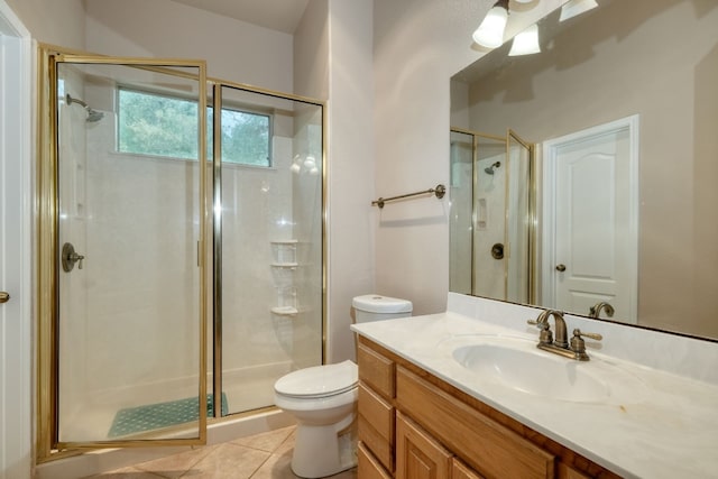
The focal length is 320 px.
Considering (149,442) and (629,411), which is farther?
(149,442)

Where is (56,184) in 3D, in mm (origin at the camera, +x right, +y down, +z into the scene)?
(-1537, -279, 1628)

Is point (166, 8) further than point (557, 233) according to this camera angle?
Yes

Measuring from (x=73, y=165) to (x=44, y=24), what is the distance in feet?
2.26

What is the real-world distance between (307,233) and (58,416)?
1.68m

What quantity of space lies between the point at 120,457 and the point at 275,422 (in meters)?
0.79

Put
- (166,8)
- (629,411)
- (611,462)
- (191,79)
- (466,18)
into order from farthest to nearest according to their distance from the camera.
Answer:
(166,8), (191,79), (466,18), (629,411), (611,462)

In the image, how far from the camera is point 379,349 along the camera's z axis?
3.77 ft

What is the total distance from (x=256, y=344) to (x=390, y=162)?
1.82 metres

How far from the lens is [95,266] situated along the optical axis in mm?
2018

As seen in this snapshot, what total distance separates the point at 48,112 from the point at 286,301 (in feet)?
6.06

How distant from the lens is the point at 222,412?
1.94 meters

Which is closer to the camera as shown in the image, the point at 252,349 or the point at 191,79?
the point at 191,79

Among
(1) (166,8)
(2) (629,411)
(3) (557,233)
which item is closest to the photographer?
(2) (629,411)

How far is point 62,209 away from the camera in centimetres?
167

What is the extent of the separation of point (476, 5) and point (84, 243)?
2.48 m

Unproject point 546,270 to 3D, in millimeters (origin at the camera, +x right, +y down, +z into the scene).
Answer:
(680, 114, 1159)

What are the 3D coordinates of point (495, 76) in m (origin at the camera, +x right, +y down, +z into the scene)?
(0.59, -0.70, 1.39)

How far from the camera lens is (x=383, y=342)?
1.10 metres

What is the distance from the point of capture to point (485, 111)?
1437 mm

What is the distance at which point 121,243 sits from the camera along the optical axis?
213cm

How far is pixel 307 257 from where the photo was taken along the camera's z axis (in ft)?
8.03

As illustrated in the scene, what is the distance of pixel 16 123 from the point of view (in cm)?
141
